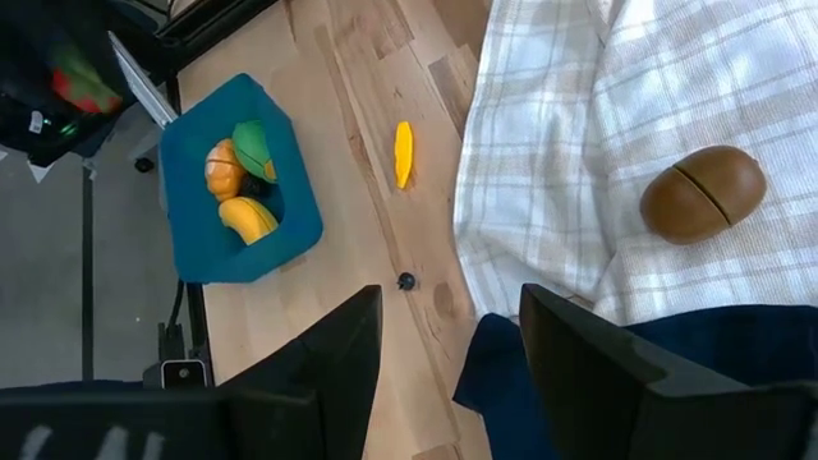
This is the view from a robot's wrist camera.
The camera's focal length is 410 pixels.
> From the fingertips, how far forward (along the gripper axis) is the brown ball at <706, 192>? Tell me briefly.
133mm or so.
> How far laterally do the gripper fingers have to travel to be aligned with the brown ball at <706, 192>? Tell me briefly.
156mm to the right, more or less.
